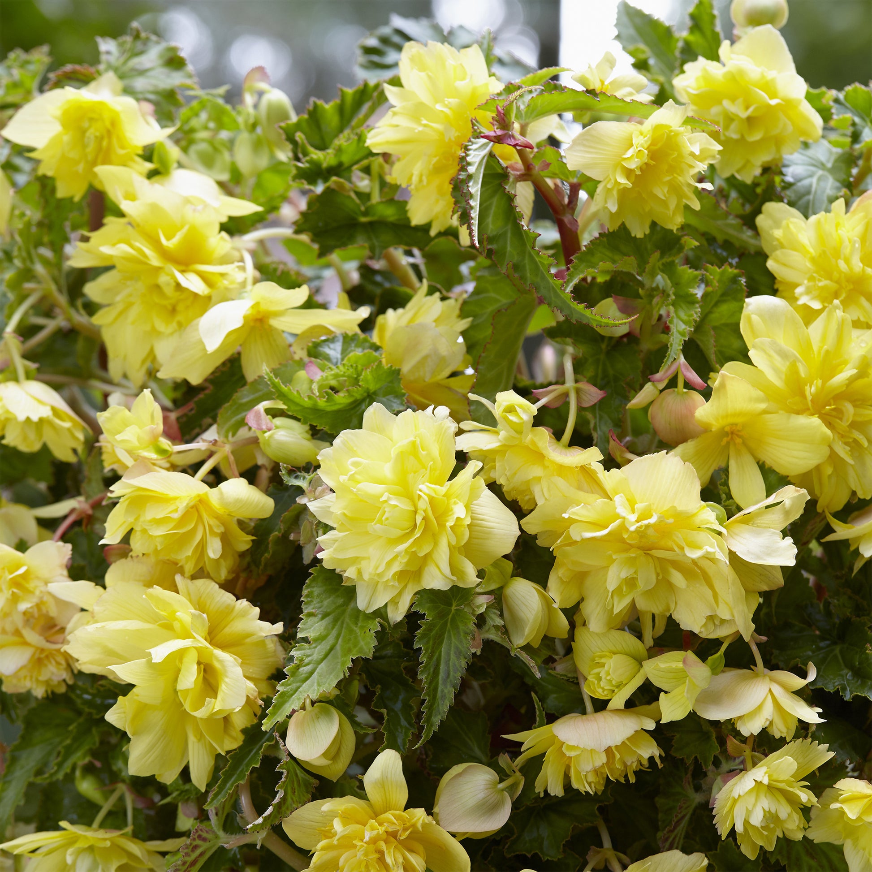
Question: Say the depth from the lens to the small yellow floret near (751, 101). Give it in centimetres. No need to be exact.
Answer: Its depth is about 52 centimetres.

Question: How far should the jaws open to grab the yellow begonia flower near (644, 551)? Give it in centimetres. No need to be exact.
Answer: The yellow begonia flower near (644, 551): about 8 centimetres.

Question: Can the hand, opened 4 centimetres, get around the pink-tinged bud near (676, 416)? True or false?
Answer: true

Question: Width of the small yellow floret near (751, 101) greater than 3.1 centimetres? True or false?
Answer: true

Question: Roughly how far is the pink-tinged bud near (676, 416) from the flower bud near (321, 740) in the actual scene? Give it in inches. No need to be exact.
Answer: The distance is about 6 inches.

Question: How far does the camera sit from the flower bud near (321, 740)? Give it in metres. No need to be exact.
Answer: About 0.43 metres from the camera.

